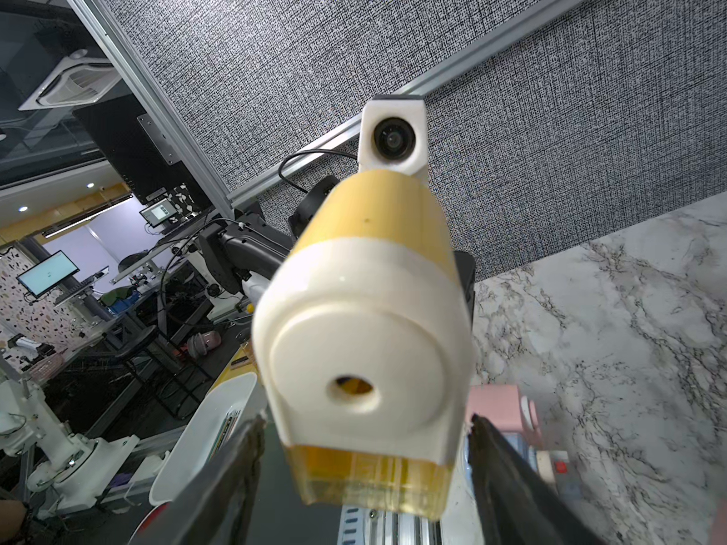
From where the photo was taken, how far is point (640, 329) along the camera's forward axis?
0.421 meters

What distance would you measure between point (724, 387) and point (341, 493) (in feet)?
1.539

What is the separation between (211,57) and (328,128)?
0.249 m

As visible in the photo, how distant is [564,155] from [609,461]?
0.501 meters

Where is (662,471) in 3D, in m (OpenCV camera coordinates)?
(0.300, 0.186, 0.307)

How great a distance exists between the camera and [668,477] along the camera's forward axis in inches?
11.90

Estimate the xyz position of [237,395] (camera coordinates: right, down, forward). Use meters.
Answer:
(-0.296, 0.270, 0.730)

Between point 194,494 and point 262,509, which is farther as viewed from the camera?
point 262,509

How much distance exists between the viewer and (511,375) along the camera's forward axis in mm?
466

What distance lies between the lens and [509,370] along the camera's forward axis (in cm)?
47.2

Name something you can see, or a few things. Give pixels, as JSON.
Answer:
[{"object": "translucent tray", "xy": [375, 480]}]

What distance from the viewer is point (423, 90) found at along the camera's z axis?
556 mm

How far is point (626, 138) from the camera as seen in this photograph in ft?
1.859

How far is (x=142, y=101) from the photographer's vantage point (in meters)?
0.601

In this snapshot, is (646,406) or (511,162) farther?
(511,162)

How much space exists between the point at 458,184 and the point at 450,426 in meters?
0.645

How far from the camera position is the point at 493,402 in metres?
0.363
